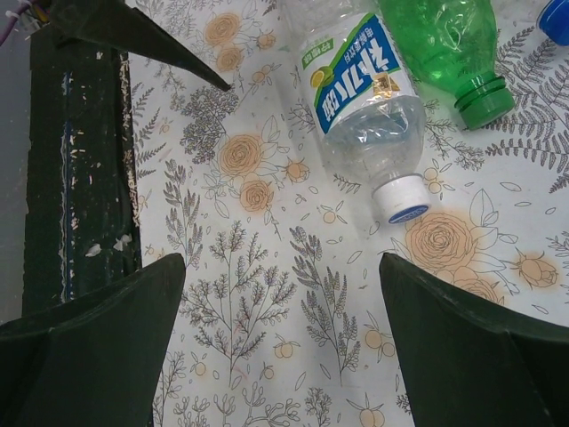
Turning the photo 90 degrees so its right edge becomes the bottom, would the green bottle at (445, 37) be above or below the gripper? -> below
A scanner reads this picture one horizontal line at a time, beginning with the bottom line. Which of the green bottle at (445, 37) or the white cap at (404, 200) does it reach first? -> the white cap
If the frame stays fixed, which way must the picture move to put the white cap at (404, 200) in the centre, right or left? -> left
